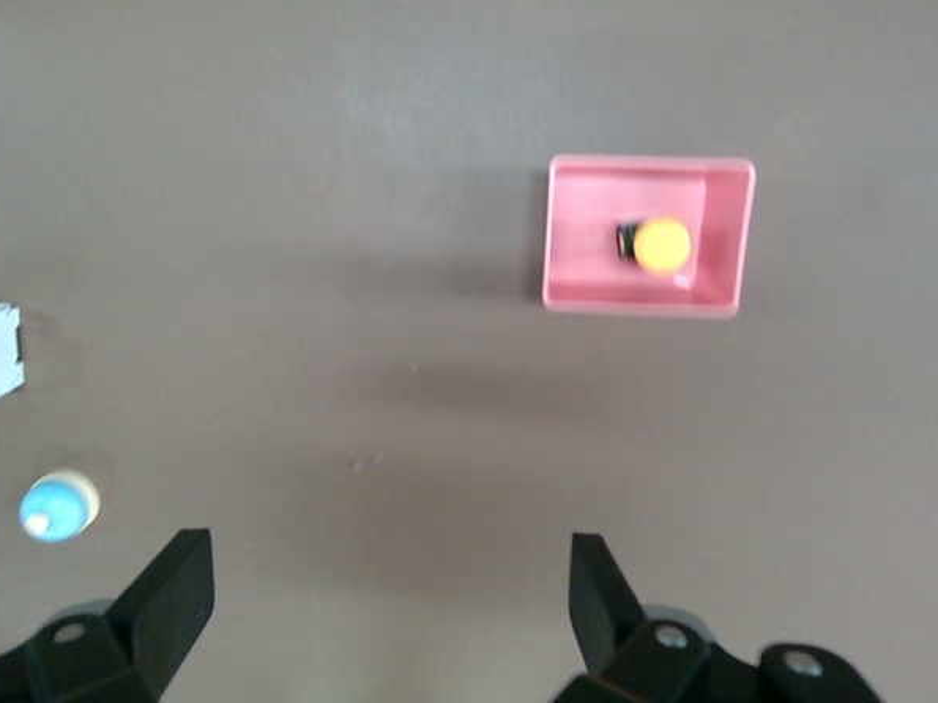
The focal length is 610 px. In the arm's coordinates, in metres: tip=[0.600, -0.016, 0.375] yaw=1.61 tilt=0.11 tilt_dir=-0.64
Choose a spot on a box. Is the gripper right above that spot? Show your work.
Box: pixel (576, 229)
Going straight down, the gripper lands at: (449, 310)
Error right in the picture ≈ 0.107 m
Error up in the picture ≈ 0.068 m
Picture right, in the arm's axes = (cos(yaw), sin(yaw)) = (cos(1.61), sin(1.61)) = (-0.039, 0.999)
Picture up, in the arm's axes = (-sin(yaw), cos(yaw)) = (-0.999, -0.039)
Move = error right * picture right + error up * picture up = 0.107 * (-0.039, 0.999) + 0.068 * (-0.999, -0.039) = (-0.072, 0.104) m
New position = tip + move = (0.600, -0.016) + (-0.072, 0.104) = (0.528, 0.088) m
Distance to move = sqrt((-0.072)^2 + 0.104^2) = 0.126 m
Lined up (within 0.02 m)? 0.126 >= 0.02, so no
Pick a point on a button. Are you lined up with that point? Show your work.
Button: pixel (659, 245)
Going straight down, the gripper lands at: (449, 310)
Error right in the picture ≈ 0.152 m
Error up in the picture ≈ 0.060 m
Picture right, in the arm's axes = (cos(yaw), sin(yaw)) = (cos(1.61), sin(1.61)) = (-0.039, 0.999)
Picture up, in the arm's axes = (-sin(yaw), cos(yaw)) = (-0.999, -0.039)
Move = error right * picture right + error up * picture up = 0.152 * (-0.039, 0.999) + 0.060 * (-0.999, -0.039) = (-0.066, 0.150) m
New position = tip + move = (0.600, -0.016) + (-0.066, 0.150) = (0.534, 0.134) m
Distance to move = sqrt((-0.066)^2 + 0.150^2) = 0.164 m
Lined up (within 0.02 m)? 0.164 >= 0.02, so no
